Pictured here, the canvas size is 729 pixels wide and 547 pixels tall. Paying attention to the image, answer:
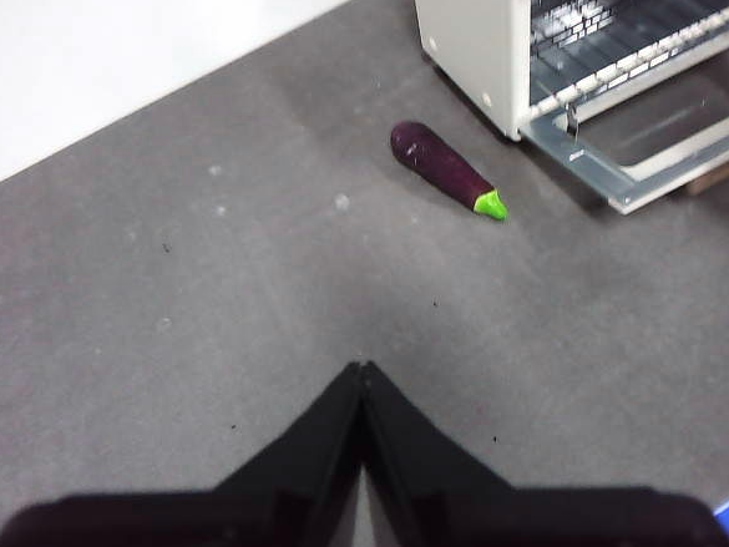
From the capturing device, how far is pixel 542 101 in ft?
1.859

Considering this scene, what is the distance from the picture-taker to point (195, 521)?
53 millimetres

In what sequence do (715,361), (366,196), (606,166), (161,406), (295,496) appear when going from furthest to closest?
(366,196), (161,406), (606,166), (715,361), (295,496)

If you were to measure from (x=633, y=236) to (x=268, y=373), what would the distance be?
1.202ft

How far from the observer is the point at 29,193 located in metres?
0.773

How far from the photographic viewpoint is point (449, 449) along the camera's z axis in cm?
8.9

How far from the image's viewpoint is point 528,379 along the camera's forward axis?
483 millimetres

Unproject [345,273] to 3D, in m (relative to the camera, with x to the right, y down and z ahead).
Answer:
(-0.019, 0.000, 0.584)

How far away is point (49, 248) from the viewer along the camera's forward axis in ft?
2.315

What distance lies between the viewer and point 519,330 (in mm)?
507

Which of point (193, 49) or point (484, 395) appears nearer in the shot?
point (484, 395)

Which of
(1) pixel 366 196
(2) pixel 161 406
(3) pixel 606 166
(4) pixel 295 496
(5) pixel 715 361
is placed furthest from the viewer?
(1) pixel 366 196

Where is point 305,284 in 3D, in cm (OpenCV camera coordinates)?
(-6.1, 1.2, 58.8)

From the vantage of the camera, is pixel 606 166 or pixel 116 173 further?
pixel 116 173

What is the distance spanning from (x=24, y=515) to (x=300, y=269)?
0.545m

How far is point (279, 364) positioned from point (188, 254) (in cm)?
19.2

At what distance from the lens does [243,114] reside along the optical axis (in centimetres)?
75.9

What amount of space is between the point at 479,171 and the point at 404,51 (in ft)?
0.784

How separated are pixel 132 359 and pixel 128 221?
0.645 feet

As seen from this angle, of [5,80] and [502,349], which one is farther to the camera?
[5,80]

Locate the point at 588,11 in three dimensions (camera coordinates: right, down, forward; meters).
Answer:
(0.262, -0.306, 0.663)

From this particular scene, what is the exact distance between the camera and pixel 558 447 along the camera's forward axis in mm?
449

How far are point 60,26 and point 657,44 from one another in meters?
0.688
